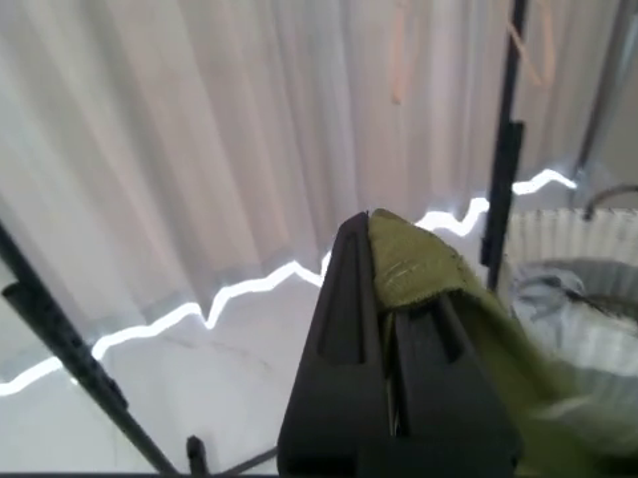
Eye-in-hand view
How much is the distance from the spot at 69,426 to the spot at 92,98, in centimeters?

85.8 centimeters.

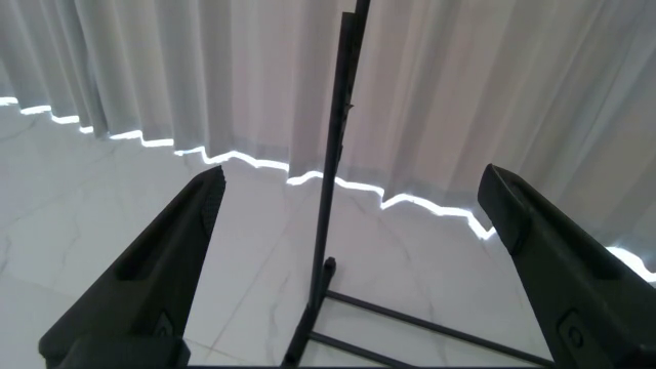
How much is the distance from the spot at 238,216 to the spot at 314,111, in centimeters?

48.8 centimeters.

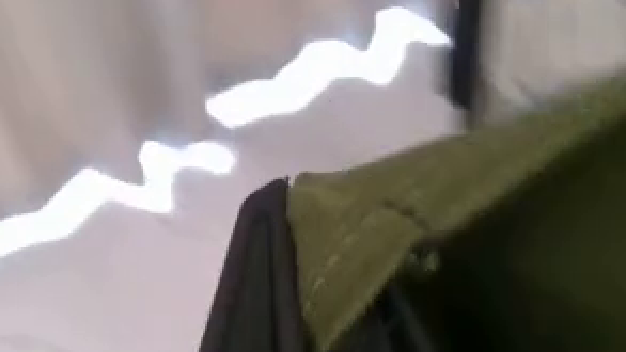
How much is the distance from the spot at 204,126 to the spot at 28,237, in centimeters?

38.4 centimeters.

